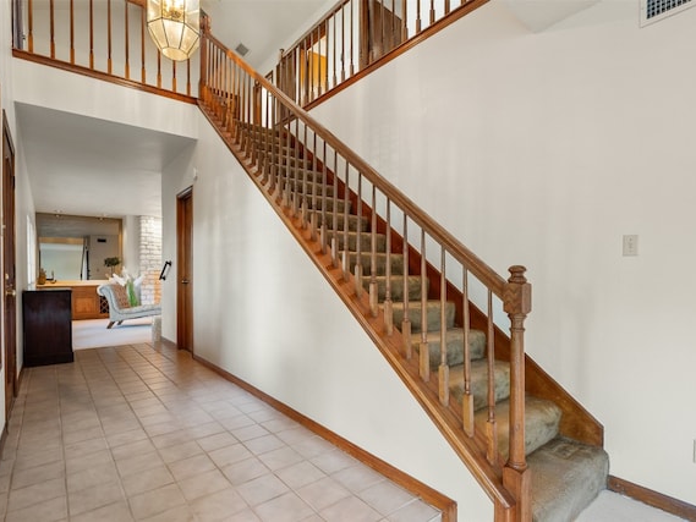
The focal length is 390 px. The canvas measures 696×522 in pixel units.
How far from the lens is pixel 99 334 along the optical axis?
22.0 ft

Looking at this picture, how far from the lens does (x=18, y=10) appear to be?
3941 mm

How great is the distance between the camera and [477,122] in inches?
106

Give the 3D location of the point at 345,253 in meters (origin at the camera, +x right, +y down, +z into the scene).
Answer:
(-0.01, -0.05, 2.43)

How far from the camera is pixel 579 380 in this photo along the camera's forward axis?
6.98 ft

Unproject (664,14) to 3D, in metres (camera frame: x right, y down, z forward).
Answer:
(1.55, -1.21, 1.84)

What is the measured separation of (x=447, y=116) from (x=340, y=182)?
1.40 meters

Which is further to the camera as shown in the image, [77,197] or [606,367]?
[77,197]

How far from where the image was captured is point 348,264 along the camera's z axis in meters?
2.43

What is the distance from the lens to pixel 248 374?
11.1 feet

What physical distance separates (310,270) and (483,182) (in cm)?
134

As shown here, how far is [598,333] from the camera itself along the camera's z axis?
2051mm

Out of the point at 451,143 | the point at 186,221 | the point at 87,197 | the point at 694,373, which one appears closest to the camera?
the point at 694,373

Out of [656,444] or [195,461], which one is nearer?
[656,444]

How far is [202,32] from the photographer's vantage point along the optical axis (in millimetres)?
4444

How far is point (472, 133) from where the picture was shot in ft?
8.95

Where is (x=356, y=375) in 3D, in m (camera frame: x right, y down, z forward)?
(0.05, 0.66, 2.23)

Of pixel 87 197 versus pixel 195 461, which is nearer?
pixel 195 461

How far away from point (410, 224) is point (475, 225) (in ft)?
2.17

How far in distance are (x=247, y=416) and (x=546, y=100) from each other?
291cm

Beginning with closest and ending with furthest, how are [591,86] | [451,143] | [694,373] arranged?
[694,373], [591,86], [451,143]

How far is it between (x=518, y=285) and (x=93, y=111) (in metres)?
4.09

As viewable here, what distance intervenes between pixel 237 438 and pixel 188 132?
132 inches
